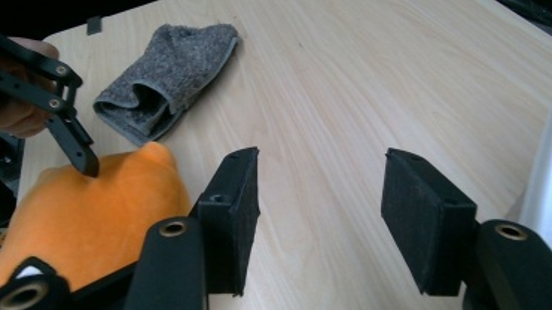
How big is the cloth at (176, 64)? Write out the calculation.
Actual size: about 17.0 cm
Endpoints: (118, 131), (210, 26)
Size in the image = sqrt((210 - 118)^2 + (131 - 26)^2) = 140 px
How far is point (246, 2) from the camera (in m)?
0.485
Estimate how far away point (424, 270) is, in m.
0.077
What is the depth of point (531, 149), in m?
0.288
